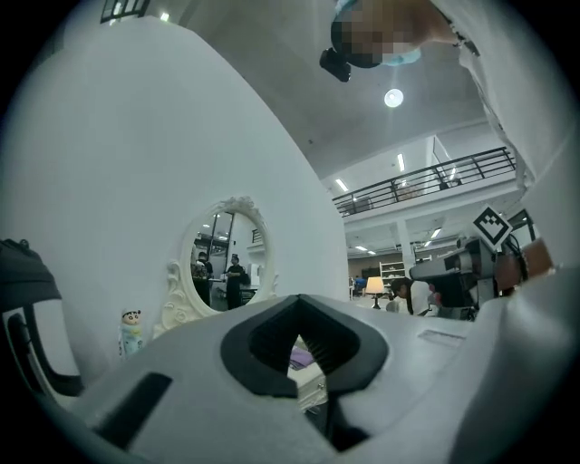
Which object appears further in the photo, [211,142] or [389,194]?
[389,194]

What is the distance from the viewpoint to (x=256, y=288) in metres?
0.788

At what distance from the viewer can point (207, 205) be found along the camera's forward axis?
63.7 cm

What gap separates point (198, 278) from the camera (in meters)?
0.558

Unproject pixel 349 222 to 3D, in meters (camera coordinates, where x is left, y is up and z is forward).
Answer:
(-1.641, 0.240, 3.742)

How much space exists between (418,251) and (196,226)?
4.094 m

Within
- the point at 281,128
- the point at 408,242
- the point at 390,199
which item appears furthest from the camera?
the point at 390,199

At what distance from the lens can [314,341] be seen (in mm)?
84

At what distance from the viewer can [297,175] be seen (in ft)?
4.492

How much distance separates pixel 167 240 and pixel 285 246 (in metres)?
0.732

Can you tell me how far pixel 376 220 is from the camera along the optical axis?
3264 millimetres

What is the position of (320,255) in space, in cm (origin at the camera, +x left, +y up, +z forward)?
(-28.8, -24.7, 136.1)

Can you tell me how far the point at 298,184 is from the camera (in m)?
1.337

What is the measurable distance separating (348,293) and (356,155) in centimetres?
413.9

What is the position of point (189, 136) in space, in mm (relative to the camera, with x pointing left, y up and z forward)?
(589, 546, 586)

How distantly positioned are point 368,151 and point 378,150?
0.337 metres

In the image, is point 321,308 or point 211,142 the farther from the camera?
point 211,142

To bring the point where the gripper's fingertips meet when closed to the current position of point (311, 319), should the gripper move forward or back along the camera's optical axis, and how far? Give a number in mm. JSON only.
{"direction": "back", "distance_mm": 23}

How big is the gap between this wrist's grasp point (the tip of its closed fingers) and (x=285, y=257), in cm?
87.3

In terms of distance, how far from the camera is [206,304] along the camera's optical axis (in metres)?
0.550

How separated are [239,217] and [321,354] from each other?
0.821 meters

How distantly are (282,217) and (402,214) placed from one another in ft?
10.787

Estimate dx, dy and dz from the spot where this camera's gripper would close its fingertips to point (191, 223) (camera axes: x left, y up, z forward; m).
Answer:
(0.482, 0.089, 0.452)

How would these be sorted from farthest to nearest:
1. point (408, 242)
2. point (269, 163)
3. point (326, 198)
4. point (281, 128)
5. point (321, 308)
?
point (408, 242), point (326, 198), point (281, 128), point (269, 163), point (321, 308)

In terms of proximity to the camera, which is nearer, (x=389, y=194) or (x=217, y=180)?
(x=217, y=180)

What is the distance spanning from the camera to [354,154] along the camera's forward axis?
3.843m

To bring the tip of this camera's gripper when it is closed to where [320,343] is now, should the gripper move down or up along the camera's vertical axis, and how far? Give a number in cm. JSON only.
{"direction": "down", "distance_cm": 2.5}
